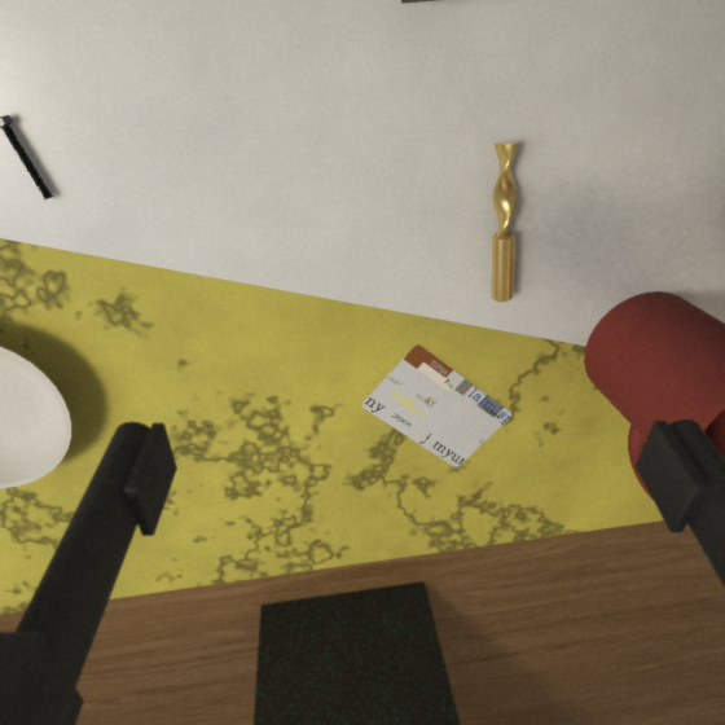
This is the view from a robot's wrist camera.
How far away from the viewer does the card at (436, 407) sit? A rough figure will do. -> 355 millimeters, roughly.
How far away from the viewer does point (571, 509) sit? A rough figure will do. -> 412 millimeters, roughly.
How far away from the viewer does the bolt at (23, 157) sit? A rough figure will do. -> 258 millimeters, roughly.
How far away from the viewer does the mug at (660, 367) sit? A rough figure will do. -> 283 millimeters, roughly.
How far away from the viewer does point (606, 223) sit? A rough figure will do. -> 309 millimeters, roughly.
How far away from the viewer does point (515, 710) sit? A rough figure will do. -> 2122 millimeters, roughly.
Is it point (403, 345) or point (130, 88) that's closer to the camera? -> Point (130, 88) is nearer the lens.
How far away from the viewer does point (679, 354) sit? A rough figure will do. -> Looks like 279 millimeters.
